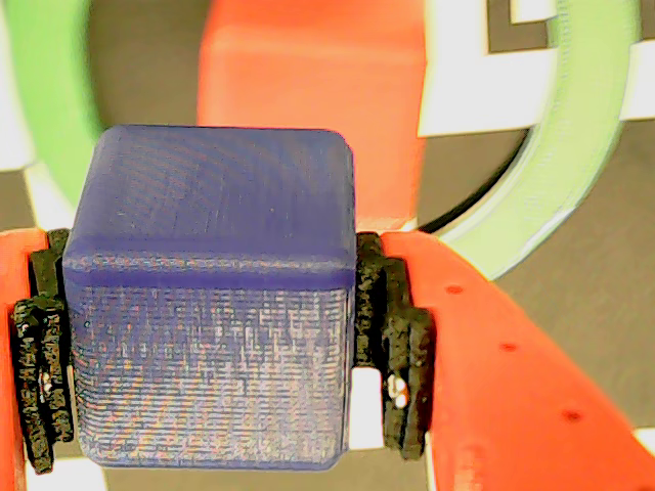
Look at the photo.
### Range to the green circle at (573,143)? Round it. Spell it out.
Four inches.

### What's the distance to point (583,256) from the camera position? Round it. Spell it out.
Four inches.

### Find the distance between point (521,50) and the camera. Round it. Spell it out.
Four inches.

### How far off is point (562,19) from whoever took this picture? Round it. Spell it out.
Three inches.

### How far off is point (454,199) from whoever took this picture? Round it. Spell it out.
Four inches.

